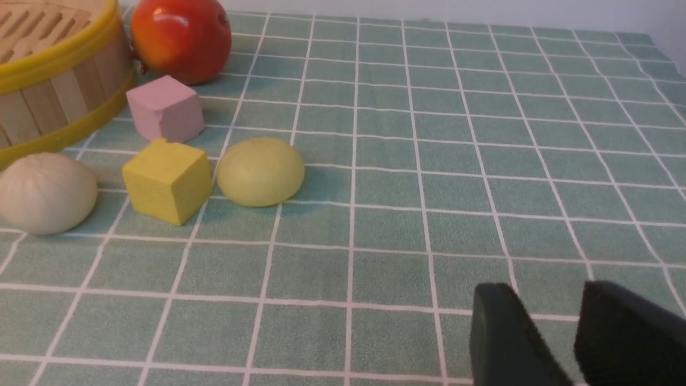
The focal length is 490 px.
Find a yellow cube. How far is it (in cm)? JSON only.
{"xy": [168, 177], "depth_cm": 28.4}
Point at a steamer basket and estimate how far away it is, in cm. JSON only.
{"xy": [67, 70], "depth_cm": 33.2}
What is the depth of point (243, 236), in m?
0.30
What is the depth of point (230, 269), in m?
0.28
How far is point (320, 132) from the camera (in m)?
0.39
